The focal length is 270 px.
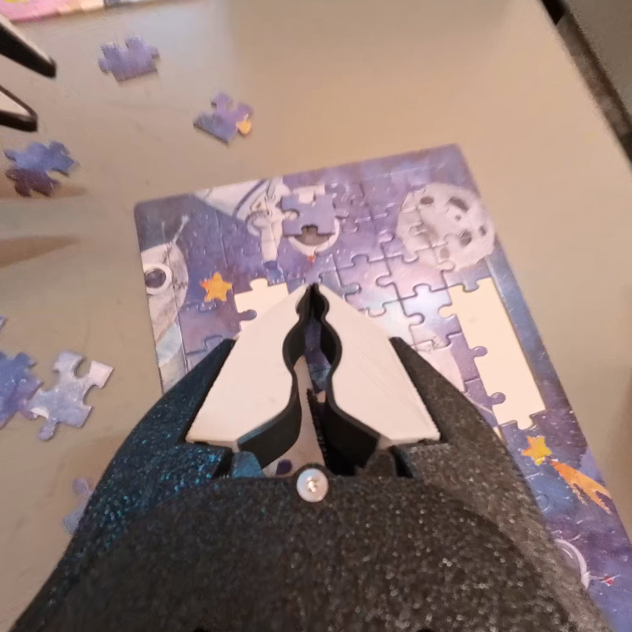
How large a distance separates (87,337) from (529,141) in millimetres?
310

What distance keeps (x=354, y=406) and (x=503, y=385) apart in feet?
0.42

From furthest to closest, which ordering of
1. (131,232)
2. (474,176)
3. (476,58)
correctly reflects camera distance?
(476,58)
(474,176)
(131,232)

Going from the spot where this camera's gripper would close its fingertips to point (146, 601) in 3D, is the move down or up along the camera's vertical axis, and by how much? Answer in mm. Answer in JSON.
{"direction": "down", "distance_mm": 57}

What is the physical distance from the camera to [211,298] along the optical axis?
15.1 centimetres

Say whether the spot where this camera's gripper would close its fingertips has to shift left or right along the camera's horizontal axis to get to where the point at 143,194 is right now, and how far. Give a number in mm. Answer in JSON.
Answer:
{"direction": "left", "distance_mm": 105}

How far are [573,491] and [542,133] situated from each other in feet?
0.76

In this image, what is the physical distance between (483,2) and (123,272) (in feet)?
1.12

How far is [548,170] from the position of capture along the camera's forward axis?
18.5cm

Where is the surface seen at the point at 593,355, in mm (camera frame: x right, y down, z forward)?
(167, 24, 159)

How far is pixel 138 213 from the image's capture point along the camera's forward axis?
15.9 cm

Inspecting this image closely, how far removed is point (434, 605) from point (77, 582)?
5.6 centimetres

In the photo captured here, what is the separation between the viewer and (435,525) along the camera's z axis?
0.151 feet

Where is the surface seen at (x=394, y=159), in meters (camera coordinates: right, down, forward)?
(0.053, -0.106, 0.179)

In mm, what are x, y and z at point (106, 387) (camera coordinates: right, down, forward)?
(-108, 37, 137)

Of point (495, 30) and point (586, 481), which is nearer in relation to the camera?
point (586, 481)

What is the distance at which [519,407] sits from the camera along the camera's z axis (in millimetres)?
150

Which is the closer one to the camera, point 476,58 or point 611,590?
point 611,590

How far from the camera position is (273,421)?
2.67 inches

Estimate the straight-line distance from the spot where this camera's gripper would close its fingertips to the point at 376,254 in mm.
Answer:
46

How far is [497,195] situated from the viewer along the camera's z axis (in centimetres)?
17.8

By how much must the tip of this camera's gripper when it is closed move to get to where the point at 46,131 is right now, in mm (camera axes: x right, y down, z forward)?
(-168, -100, 13)

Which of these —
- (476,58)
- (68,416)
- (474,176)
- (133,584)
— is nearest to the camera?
(133,584)

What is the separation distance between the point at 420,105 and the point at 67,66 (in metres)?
0.24

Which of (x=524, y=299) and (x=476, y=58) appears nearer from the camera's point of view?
(x=524, y=299)

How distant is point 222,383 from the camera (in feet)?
0.26

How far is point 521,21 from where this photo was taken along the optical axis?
21.3 centimetres
